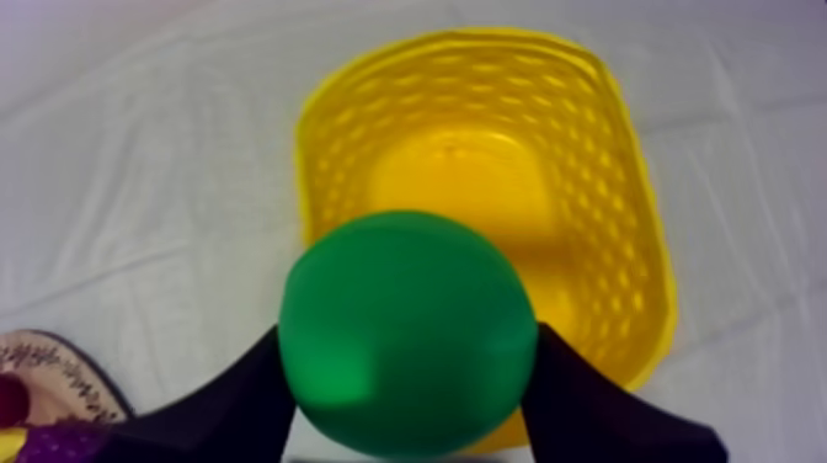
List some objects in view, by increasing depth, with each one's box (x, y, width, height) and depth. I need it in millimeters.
patterned plate: [0, 330, 133, 96], 291 mm
yellow plastic basket: [297, 28, 380, 361], 343 mm

